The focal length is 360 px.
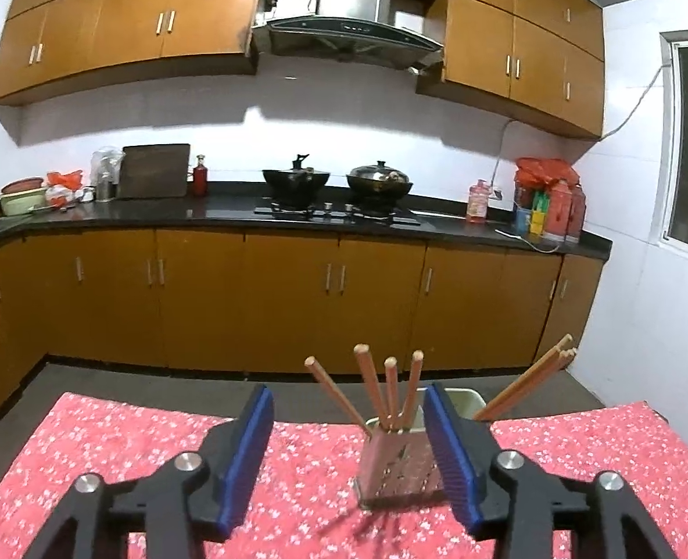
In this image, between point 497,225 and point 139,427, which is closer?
point 139,427

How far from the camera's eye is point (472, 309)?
1618 millimetres

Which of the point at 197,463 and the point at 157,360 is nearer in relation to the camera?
the point at 197,463

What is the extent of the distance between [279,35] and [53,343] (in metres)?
1.835

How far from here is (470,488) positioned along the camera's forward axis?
7.0 cm

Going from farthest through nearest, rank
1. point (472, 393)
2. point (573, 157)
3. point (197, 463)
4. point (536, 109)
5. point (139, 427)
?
point (573, 157) → point (536, 109) → point (139, 427) → point (472, 393) → point (197, 463)

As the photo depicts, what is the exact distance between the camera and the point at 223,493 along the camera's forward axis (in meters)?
0.068

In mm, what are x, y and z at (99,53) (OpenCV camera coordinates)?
(-1159, -1103, 1141)

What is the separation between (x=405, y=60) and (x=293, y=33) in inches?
23.77

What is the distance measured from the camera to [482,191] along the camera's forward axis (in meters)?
1.916

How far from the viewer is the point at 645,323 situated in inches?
52.79

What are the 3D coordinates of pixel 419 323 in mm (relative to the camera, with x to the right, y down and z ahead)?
(343, 198, 1599)

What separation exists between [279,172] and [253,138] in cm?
43.7

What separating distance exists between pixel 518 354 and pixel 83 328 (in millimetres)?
2240

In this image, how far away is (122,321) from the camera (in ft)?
4.523

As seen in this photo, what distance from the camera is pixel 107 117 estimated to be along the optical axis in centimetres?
156.0

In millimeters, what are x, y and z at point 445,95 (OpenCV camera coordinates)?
(545, -1015, 1719)

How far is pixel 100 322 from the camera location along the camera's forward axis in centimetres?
136.3

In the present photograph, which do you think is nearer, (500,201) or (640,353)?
(640,353)

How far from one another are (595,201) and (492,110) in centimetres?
82.9

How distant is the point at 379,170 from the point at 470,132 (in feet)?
2.497

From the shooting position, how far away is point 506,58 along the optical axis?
4.696 feet

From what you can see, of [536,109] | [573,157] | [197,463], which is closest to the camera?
[197,463]
